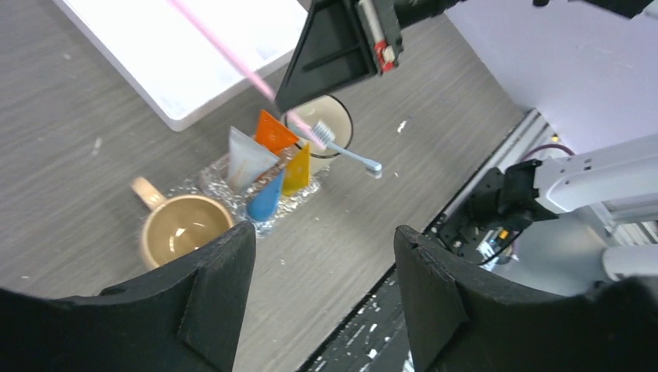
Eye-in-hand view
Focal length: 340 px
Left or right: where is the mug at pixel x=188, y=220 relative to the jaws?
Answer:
Left.
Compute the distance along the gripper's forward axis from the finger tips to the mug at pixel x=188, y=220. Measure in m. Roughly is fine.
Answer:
Approximately 0.14 m.
